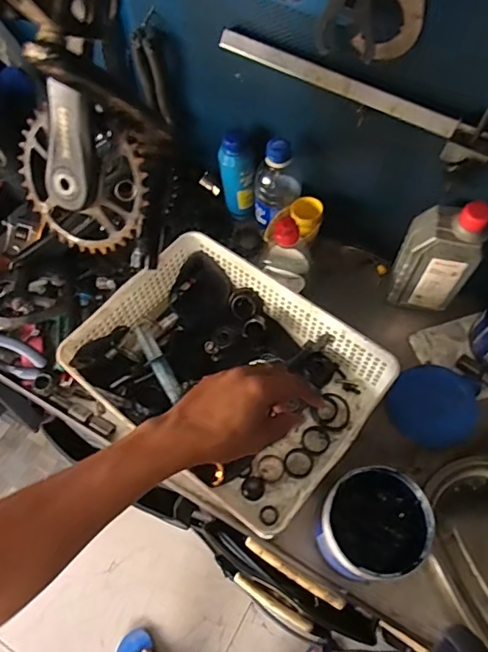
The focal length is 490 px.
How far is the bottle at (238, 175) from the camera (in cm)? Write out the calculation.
Endpoints: (230, 131), (244, 219)
Real size ≈ 12.3 cm
Apparent size = √((244 - 230)² + (219 - 131)²) = 89 px
Depth = focal length · real size / apparent size = 490 · 12.3 / 89 = 67.7 cm
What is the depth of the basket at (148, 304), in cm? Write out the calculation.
Endpoints: (103, 303), (339, 459)
Real size ≈ 34.7 cm
Apparent size = √((339 - 103)² + (459 - 303)²) = 283 px
Depth = focal length · real size / apparent size = 490 · 34.7 / 283 = 60.1 cm
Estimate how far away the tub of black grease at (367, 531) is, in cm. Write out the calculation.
Endpoints: (317, 527), (435, 527)
Real size ≈ 12.2 cm
Apparent size = 435 - 317 = 118 px
Depth = focal length · real size / apparent size = 490 · 12.2 / 118 = 50.7 cm
